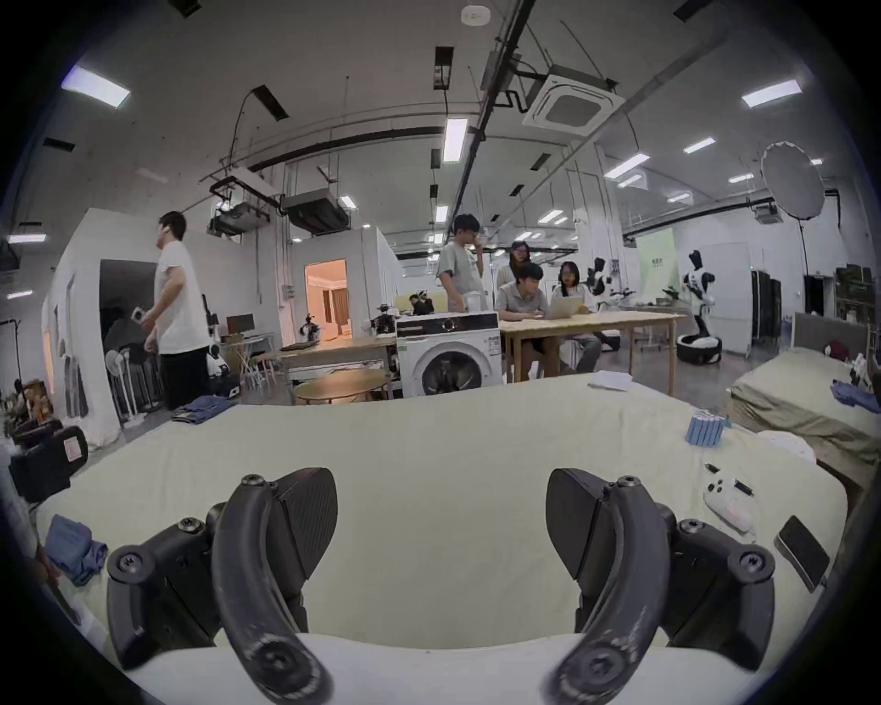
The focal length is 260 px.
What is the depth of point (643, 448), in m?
0.431
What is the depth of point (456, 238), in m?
2.039
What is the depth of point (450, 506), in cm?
38.4
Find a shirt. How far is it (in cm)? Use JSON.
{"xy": [454, 260], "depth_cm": 199.8}
